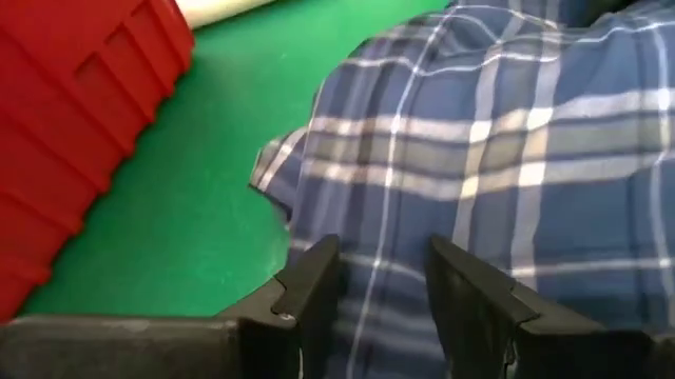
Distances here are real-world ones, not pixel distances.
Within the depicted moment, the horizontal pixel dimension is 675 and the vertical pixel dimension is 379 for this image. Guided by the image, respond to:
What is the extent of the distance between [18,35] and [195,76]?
13.8 cm

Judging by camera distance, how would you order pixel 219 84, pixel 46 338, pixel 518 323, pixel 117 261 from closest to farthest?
pixel 46 338, pixel 518 323, pixel 117 261, pixel 219 84

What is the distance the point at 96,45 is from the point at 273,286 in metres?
0.22

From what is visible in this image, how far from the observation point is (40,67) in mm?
175

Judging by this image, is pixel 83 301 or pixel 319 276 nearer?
pixel 319 276

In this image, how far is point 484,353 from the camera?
0.220 ft

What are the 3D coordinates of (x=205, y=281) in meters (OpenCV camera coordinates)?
(-0.072, 0.047, 0.181)

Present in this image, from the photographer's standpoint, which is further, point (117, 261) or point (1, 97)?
point (117, 261)

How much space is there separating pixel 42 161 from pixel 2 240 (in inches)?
1.73

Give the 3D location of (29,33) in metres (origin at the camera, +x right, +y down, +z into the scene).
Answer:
(-0.155, -0.080, 0.169)

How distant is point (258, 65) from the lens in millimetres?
289

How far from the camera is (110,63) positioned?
0.21m

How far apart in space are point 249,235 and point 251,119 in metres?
0.10

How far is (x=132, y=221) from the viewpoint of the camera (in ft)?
0.70

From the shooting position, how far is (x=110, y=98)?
0.727 ft

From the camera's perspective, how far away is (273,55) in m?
0.29

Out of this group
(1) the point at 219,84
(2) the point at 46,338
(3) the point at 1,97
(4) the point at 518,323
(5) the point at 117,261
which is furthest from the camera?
(1) the point at 219,84

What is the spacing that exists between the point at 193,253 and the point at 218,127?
0.333 feet

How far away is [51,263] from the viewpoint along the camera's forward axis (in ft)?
0.68

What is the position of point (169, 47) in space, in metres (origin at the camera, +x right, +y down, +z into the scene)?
(-0.137, -0.116, 0.270)

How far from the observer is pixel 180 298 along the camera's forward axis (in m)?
0.18

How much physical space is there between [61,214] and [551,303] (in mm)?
240

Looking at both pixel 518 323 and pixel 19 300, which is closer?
pixel 518 323
